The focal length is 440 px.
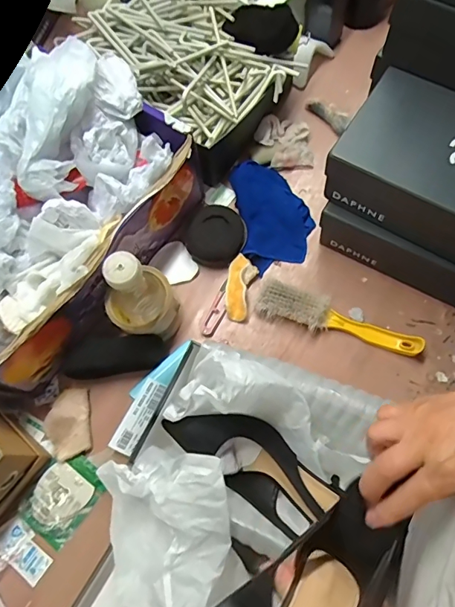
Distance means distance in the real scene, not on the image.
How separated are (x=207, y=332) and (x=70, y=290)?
0.653 ft

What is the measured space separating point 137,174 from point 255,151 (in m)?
0.238

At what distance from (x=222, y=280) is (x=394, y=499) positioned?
0.395 metres

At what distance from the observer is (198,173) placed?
65.3cm

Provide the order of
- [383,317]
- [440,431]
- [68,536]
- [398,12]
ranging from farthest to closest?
[383,317]
[68,536]
[398,12]
[440,431]

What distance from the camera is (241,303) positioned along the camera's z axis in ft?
2.035

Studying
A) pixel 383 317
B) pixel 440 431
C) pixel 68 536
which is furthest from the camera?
pixel 383 317

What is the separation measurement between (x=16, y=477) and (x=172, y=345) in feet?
0.803

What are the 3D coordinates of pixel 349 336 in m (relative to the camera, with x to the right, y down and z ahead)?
(0.170, 0.046, 0.614)

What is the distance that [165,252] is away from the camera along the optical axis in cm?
67.5

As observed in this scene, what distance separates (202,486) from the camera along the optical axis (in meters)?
0.452

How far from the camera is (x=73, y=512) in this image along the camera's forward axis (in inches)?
22.40

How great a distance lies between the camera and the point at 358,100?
0.765 meters

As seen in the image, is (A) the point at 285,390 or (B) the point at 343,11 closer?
(A) the point at 285,390

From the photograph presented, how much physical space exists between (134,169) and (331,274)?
31.2 cm

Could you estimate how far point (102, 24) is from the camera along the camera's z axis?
2.187 ft

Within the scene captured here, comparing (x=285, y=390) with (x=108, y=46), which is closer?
(x=285, y=390)

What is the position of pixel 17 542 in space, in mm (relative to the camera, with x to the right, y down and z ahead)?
(-258, 294, 567)

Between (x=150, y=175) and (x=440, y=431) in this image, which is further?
(x=150, y=175)

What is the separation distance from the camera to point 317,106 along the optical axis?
0.725m

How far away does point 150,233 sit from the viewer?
604 millimetres

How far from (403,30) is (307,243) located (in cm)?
29.4

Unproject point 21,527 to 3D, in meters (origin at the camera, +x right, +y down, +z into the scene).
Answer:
(-0.256, 0.277, 0.572)
